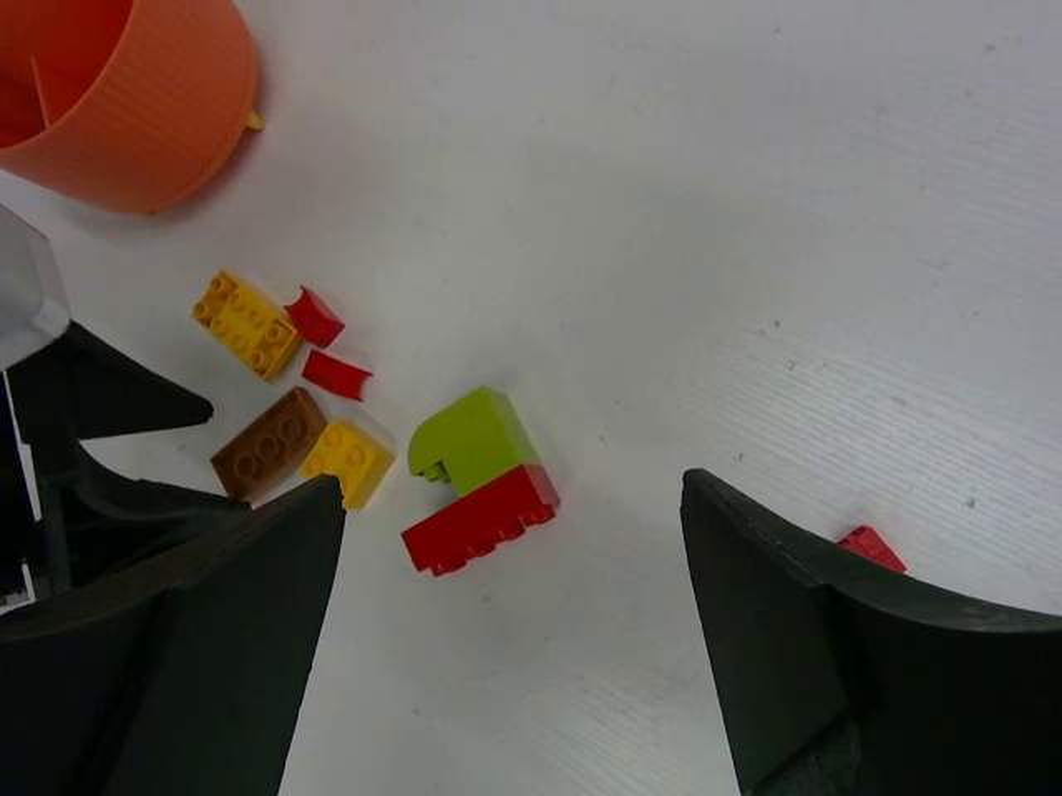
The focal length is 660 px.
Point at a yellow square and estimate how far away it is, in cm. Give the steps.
Pixel: (349, 455)
Edges: (317, 445), (377, 484)
Span in pixels = √((377 - 317)² + (484 - 445)²) = 72 px
Real span ≈ 3.4 cm
Depth = focal length · real span / span in pixels = 660 · 3.4 / 72 = 31.2 cm
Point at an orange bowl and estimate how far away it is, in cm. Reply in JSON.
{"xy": [126, 95], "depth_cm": 31.2}
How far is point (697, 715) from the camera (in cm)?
26.7
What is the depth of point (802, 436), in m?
0.270
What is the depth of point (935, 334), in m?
0.261
